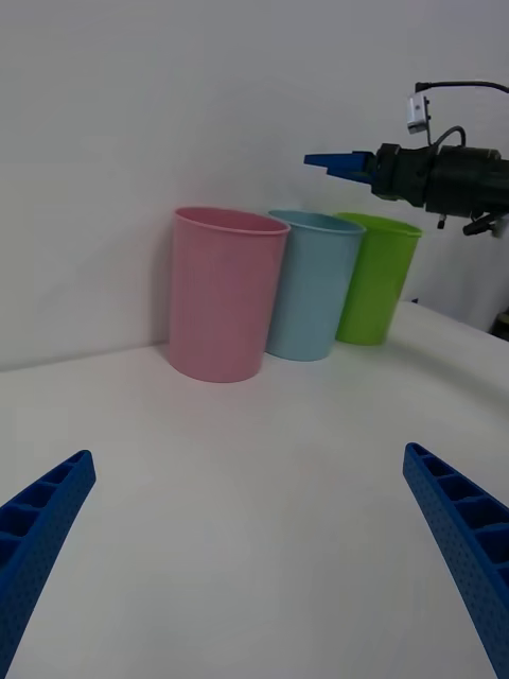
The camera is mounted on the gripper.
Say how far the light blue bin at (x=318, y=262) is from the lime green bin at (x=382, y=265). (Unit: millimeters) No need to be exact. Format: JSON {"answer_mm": 144}
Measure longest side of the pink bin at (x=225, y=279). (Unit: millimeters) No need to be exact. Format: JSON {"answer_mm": 243}
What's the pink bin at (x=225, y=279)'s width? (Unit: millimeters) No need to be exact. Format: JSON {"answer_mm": 129}
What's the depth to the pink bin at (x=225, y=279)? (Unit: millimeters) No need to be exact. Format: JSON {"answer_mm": 486}
